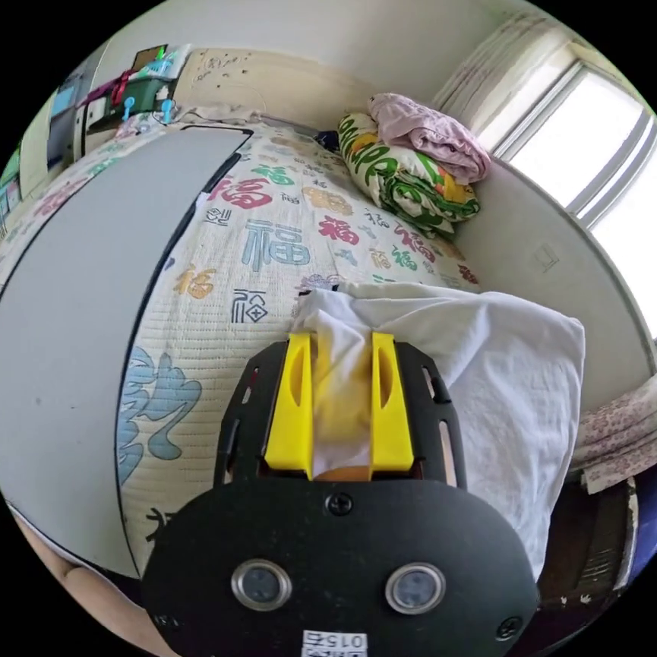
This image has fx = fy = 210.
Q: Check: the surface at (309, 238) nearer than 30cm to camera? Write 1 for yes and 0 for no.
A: 0
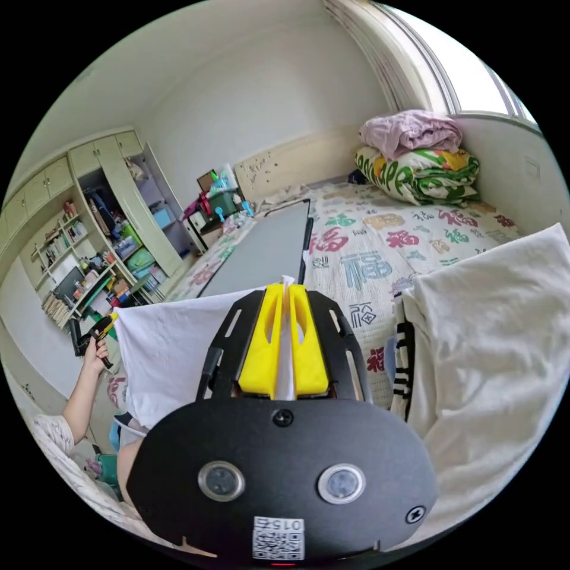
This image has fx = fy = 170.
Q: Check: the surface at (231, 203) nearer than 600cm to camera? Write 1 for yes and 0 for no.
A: 1
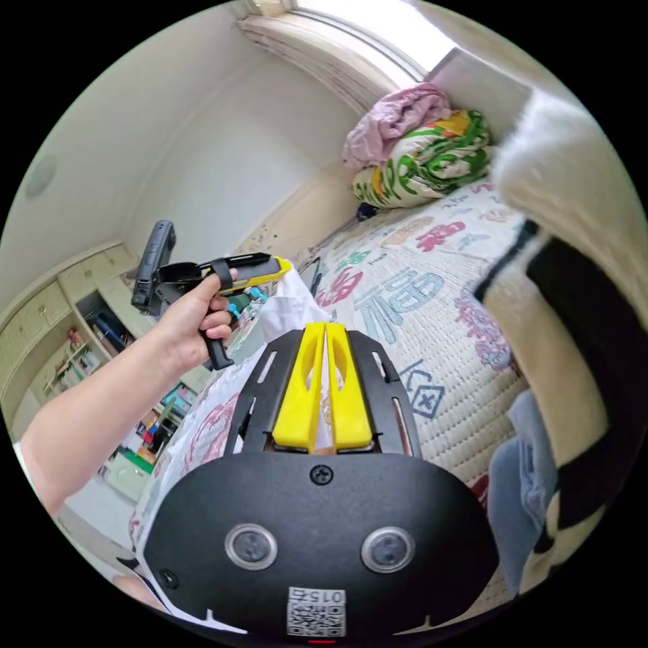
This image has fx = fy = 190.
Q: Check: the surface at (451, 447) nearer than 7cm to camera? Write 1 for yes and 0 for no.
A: 0
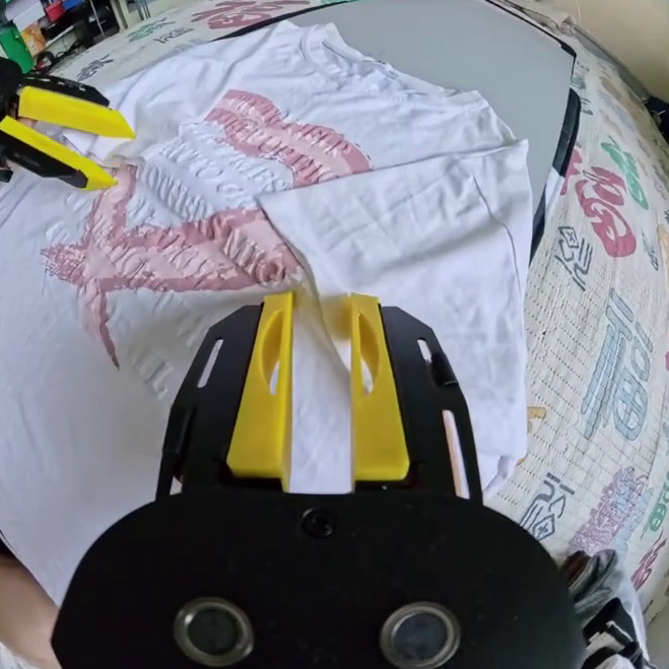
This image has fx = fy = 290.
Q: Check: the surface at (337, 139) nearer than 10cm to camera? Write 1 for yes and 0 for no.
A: 0
